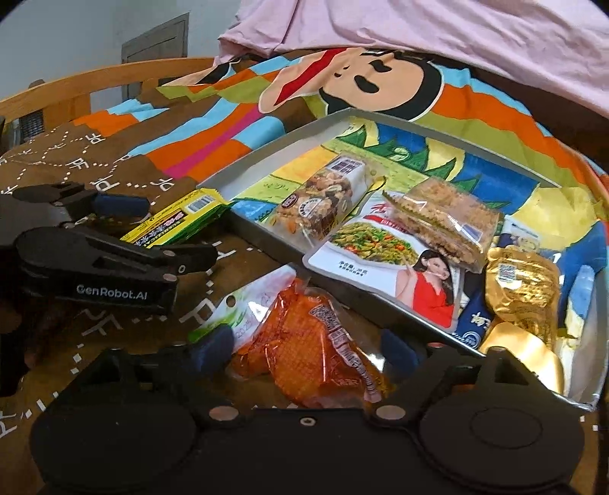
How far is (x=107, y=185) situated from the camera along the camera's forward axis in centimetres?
24.4

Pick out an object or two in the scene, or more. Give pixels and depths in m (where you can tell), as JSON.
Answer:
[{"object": "yellow packet", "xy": [179, 225], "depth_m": 0.202}, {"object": "orange packet", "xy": [305, 350]}, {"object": "tray", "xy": [267, 244], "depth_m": 0.201}, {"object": "wooden rail", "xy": [76, 91]}]

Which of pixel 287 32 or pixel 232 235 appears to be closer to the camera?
pixel 232 235

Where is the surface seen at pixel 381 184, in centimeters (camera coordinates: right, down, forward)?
(7.6, -8.0, 27.8)

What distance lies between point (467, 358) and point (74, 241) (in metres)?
0.172

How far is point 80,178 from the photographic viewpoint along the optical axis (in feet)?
0.825

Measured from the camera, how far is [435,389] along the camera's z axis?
6.4 cm

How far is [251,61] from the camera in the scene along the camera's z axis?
63.3cm

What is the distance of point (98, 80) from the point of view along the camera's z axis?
39.9 centimetres

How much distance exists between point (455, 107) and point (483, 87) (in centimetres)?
10.4

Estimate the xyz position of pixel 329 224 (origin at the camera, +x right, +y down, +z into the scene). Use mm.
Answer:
(17, -29, 217)

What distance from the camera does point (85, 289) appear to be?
0.304 ft

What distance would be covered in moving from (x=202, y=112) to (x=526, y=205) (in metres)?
0.482

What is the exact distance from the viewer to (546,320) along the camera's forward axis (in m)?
0.127

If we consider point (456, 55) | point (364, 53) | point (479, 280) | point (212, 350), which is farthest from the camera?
point (364, 53)

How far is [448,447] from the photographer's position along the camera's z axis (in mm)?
41

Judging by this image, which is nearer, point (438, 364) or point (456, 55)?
point (438, 364)

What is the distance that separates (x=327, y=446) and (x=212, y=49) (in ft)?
4.893
